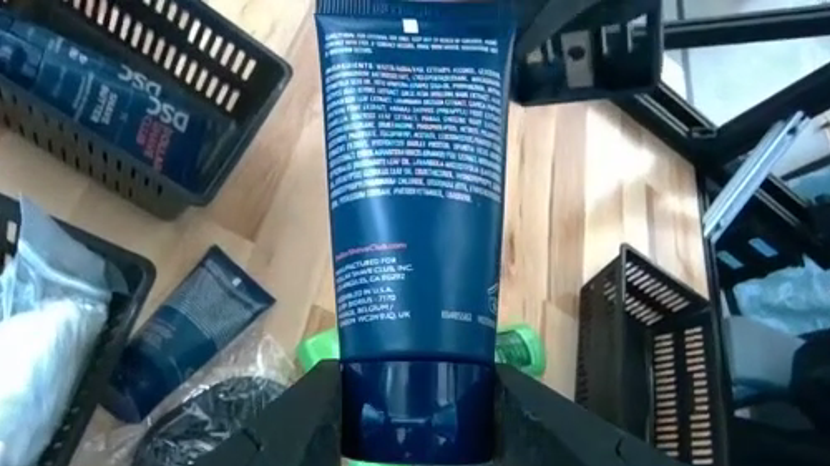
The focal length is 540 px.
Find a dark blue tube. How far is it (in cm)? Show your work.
Location: (415, 55)
Edge pixels: (332, 232), (500, 232)
Span in the image = 500 - 332 = 168 px
Real span: about 3.1 cm
Depth = focal length * real span / span in the image = 540 * 3.1 / 168 = 10.0 cm
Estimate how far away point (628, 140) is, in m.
0.587
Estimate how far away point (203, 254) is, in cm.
29.3
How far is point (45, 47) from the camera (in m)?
0.244
